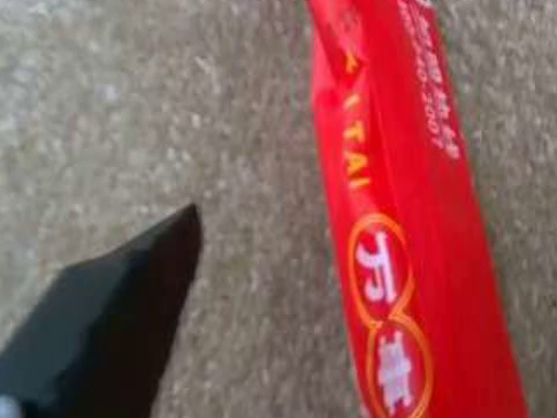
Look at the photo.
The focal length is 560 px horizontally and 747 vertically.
true distance the spot at pixel column 529, row 289 to the spot at pixel column 55, row 78: 13.3 cm
depth at the spot at pixel column 529, row 289: 11.2 cm
camera depth of the spot at pixel column 55, row 78: 16.6 cm
